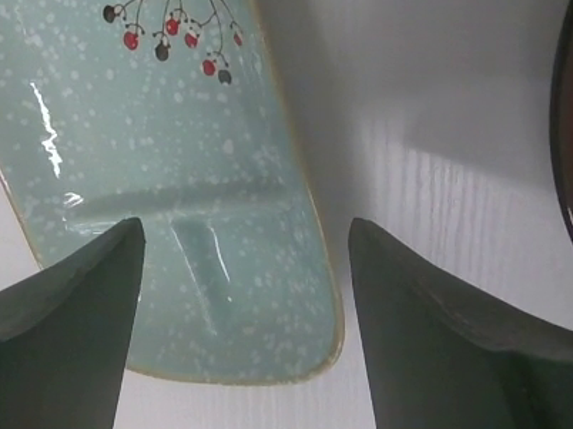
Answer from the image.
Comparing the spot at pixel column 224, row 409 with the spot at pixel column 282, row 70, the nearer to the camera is the spot at pixel column 282, row 70.
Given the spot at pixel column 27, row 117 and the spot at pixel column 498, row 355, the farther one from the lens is the spot at pixel column 27, row 117.
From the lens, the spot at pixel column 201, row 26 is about 17.2cm away.
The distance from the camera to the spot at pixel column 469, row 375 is 7.3cm.
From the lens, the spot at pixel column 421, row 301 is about 9.3cm away.
